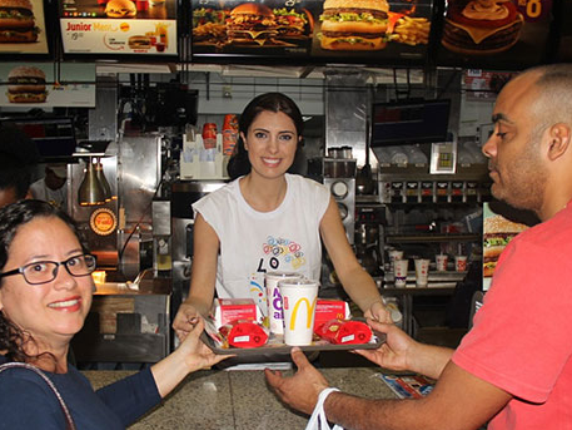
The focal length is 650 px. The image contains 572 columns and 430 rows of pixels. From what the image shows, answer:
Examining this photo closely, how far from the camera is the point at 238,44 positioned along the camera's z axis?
483cm

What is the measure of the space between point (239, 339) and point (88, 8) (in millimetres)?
3517

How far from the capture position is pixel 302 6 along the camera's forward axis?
4.82 meters

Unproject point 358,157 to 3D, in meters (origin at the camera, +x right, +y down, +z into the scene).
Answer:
(0.77, -0.61, 6.94)

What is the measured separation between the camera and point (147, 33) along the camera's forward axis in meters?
4.81

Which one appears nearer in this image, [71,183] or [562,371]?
[562,371]

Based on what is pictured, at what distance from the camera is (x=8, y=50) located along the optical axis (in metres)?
4.86

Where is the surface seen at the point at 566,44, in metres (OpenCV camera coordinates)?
(2.17, -1.32, 5.09)

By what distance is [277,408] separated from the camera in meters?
2.34

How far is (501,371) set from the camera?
4.25ft

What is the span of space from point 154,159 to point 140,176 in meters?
0.23

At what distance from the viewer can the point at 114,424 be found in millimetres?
1562

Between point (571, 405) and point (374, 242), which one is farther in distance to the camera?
point (374, 242)

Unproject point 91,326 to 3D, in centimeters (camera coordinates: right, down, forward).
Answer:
(-153, 88, 512)

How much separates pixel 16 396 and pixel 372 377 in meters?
1.63

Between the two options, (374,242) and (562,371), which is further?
(374,242)

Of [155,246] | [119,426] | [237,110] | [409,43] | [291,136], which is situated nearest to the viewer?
[119,426]

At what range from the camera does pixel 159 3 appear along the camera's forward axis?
4761 mm

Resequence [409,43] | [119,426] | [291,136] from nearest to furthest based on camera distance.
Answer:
[119,426] < [291,136] < [409,43]

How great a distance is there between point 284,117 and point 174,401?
1346 millimetres

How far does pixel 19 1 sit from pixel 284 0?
74.3 inches

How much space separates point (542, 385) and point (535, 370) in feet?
0.12

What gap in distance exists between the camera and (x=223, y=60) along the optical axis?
4.90m
